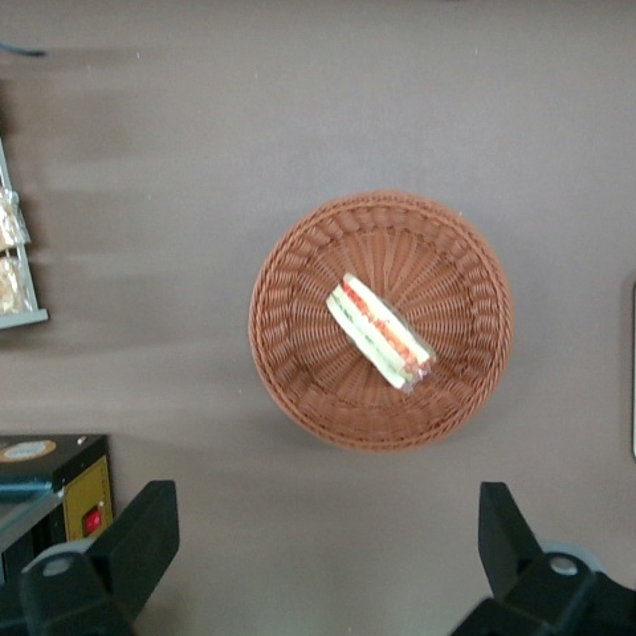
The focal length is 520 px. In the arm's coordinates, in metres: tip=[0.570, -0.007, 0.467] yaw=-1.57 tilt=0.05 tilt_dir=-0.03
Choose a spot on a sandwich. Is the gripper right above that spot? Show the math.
Sandwich: pixel (380, 330)
Where the gripper would land: (356, 333)
Offset right in the picture ~ 0.025 m
Offset up in the picture ~ 0.004 m
Picture right, in the arm's axes = (cos(yaw), sin(yaw)) = (cos(-1.57), sin(-1.57)) = (0.001, -1.000)
Picture up, in the arm's axes = (-sin(yaw), cos(yaw)) = (1.000, 0.001)
Move = offset right * picture right + offset up * picture up = 0.025 * (0.001, -1.000) + 0.004 * (1.000, 0.001) = (0.004, -0.025) m
Goal = tip + move = (0.570, -0.007) + (0.004, -0.025) = (0.574, -0.032) m
Length of the move = sqrt(0.004**2 + (-0.025)**2) = 0.025 m
Lined up (within 0.02 m)? 0.025 >= 0.02, so no
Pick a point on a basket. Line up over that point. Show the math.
Basket: pixel (290, 383)
Where the gripper would land: (356, 333)
Offset right in the picture ~ -0.079 m
Offset up in the picture ~ -0.065 m
Picture right, in the arm's axes = (cos(yaw), sin(yaw)) = (cos(-1.57), sin(-1.57)) = (0.001, -1.000)
Picture up, in the arm's axes = (-sin(yaw), cos(yaw)) = (1.000, 0.001)
Move = offset right * picture right + offset up * picture up = -0.079 * (0.001, -1.000) + (-0.065) * (1.000, 0.001) = (-0.065, 0.079) m
Goal = tip + move = (0.570, -0.007) + (-0.065, 0.079) = (0.505, 0.072) m
Length of the move = sqrt((-0.065)**2 + 0.079**2) = 0.102 m
Lined up before moving (within 0.02 m)? 0.102 >= 0.02, so no
